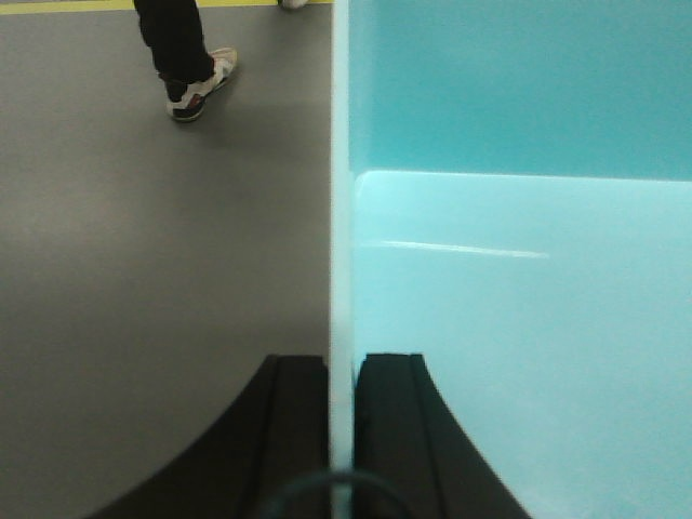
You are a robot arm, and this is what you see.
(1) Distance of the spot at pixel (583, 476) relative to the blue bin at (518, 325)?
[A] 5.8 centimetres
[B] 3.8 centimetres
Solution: [A]
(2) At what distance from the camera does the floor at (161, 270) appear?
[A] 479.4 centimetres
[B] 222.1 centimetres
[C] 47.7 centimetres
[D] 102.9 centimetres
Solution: [D]
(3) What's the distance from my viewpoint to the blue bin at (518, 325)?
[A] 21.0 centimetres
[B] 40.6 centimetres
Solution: [A]
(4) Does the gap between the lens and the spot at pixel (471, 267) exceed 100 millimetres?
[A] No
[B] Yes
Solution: [B]
